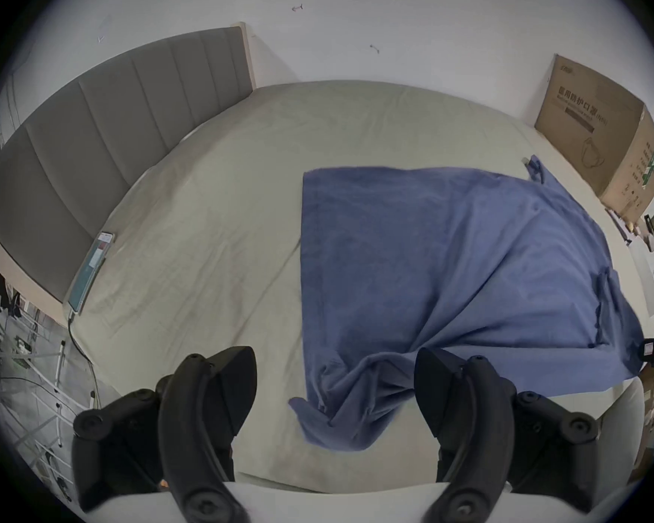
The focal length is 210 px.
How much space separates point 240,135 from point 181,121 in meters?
0.283

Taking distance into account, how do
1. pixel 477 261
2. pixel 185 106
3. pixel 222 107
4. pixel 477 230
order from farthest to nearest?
pixel 222 107, pixel 185 106, pixel 477 230, pixel 477 261

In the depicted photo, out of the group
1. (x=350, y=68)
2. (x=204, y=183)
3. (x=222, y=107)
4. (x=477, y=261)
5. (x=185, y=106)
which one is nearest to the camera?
(x=477, y=261)

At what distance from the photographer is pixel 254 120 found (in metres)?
0.453

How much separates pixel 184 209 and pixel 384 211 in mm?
291

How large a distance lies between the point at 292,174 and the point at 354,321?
231 mm

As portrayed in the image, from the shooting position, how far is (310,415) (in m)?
0.128

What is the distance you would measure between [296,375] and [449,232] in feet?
0.702

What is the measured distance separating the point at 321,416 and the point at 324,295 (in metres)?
0.101

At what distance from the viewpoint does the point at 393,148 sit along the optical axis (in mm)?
328

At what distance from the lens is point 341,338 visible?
6.50 inches

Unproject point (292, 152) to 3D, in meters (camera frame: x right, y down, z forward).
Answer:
(-0.061, -0.188, 0.333)

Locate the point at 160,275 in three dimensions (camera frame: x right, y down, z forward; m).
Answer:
(-0.206, 0.019, 0.212)

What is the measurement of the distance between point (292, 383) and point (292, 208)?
0.635 feet

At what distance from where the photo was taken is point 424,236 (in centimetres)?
21.4

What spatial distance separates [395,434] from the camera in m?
0.123

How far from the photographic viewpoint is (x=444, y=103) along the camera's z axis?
53.8 centimetres

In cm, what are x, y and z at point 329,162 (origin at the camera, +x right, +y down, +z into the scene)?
(0.3, -15.5, 30.7)

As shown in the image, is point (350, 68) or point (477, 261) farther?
point (350, 68)

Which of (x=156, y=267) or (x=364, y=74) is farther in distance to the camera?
(x=364, y=74)

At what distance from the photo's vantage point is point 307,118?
0.423 m

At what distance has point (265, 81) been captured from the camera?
765mm

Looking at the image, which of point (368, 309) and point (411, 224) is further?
point (411, 224)
